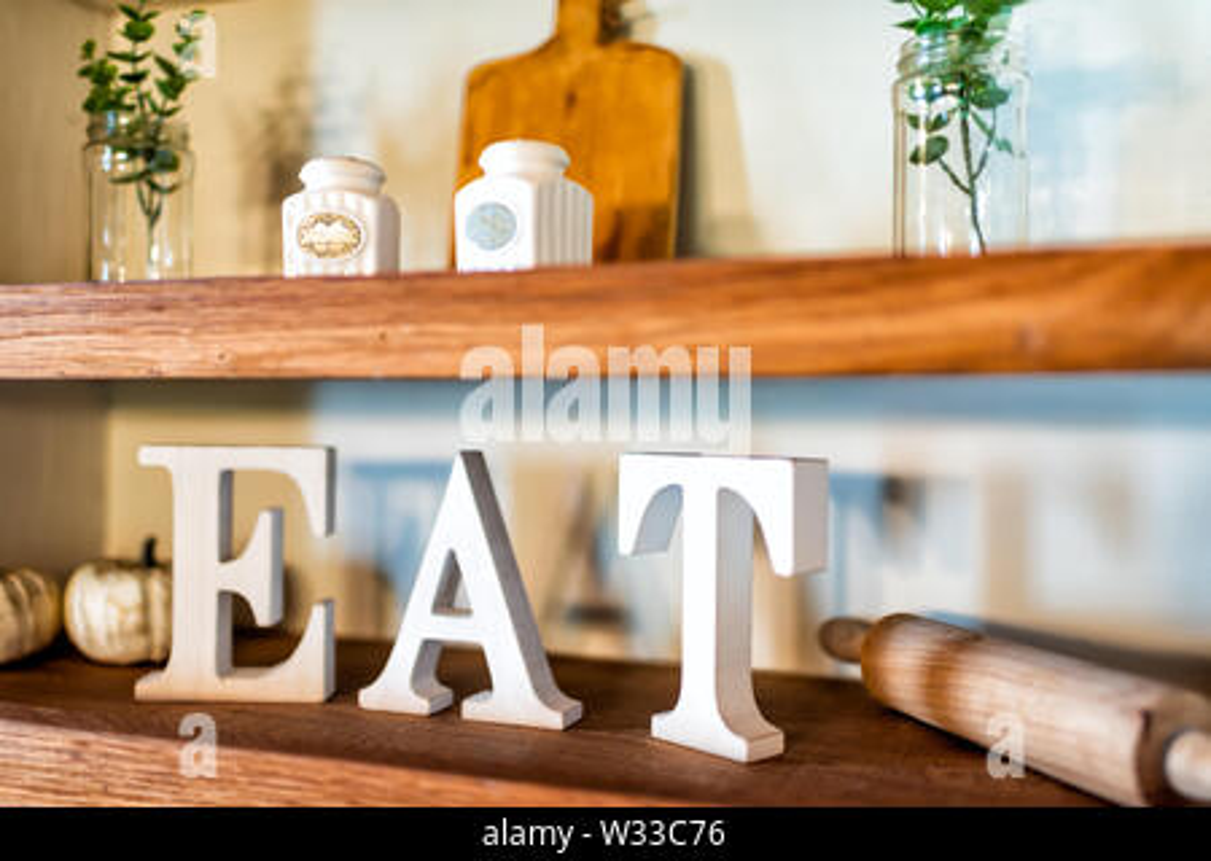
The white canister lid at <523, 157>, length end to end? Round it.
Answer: 2 inches
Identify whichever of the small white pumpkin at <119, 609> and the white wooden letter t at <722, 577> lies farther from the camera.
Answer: the small white pumpkin
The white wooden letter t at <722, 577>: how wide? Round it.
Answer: 4 inches
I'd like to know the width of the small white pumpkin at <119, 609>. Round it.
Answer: 3 inches
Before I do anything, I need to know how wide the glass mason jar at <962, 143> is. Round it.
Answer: 3 inches
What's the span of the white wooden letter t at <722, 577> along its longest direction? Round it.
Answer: 6 inches
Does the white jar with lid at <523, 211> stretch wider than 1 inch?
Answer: yep
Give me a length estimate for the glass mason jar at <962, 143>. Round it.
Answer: 5 inches
